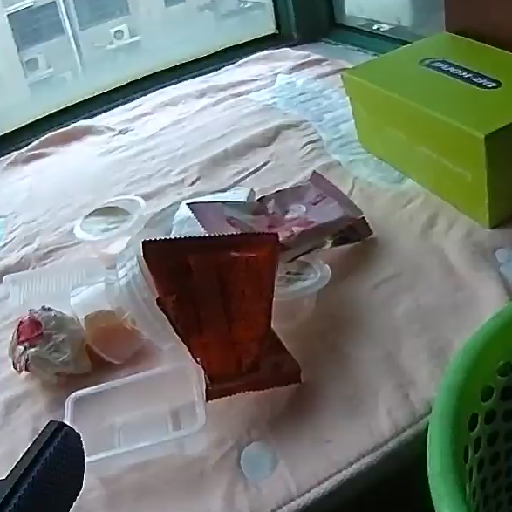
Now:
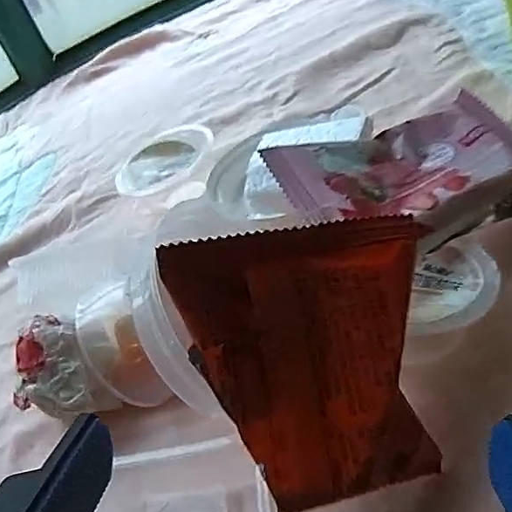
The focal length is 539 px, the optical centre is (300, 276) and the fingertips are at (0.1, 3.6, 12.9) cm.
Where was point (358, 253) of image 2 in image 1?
[247, 250]
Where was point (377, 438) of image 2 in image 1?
[261, 342]
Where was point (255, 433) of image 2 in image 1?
[193, 343]
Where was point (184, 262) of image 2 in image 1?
[156, 251]
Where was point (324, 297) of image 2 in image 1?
[230, 272]
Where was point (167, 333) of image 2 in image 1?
[143, 292]
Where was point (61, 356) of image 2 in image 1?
[54, 330]
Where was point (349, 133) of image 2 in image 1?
[240, 197]
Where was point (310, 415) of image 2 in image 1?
[223, 333]
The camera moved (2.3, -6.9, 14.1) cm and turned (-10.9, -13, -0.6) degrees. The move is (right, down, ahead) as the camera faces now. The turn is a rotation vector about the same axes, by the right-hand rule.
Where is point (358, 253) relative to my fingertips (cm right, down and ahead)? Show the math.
Same point in image 1: (247, 250)
Lens distortion: small
With the camera's turn undone = (247, 250) rotated by (10.9, 13, 0.6) degrees = (371, 144)
Parallax in y = 144 − 253 = -109 px
Pixels from centre = 144 − 276 = -132 px
Depth = (focal length × move down − pixels from centre × move ahead) / parallax = (539 × (-6.9) − (-132) × 14.1) / (-109) = (-3719.1 − (-1861.2)) / (-109) = -1857.9 / (-109) = 17.0 cm
Right of the camera = (x − centre x) × depth / focal length = (358 − 300) × 17.0 / 539 = 1.8 cm
Down from the camera = (y − centre y) × depth / focal length = (253 − 276) × 17.0 / 539 = -0.7 cm
Offset = (right, down, depth) − fingertips = (1.8, -0.7, 17.0) − (0.1, 3.6, 12.9) = (1.7, -4.3, 4.1) cm
Would closing now pinch that exact spot? no
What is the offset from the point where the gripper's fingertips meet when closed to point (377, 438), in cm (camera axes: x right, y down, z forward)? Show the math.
Same point in image 1: (261, 342)
Lens distortion: small
With the camera's turn undone = (261, 342) rotated by (10.9, 13, 0.6) degrees = (384, 239)
Parallax in y = 239 − 438 = -199 px
Pixels from centre = 239 − 276 = -37 px
Depth = (focal length × move down − pixels from centre × move ahead) / parallax = (539 × (-6.9) − (-37) × 14.1) / (-199) = (-3719.1 − (-521.7)) / (-199) = -3197.4 / (-199) = 16.1 cm
Right of the camera ≈ 2.4 cm
Down from the camera ≈ 5.0 cm
Offset = (right, down, depth) − fingertips = (2.4, 5.0, 16.1) − (0.1, 3.6, 12.9) = (2.3, 1.4, 3.2) cm
Would closing now pinch that exact spot? no
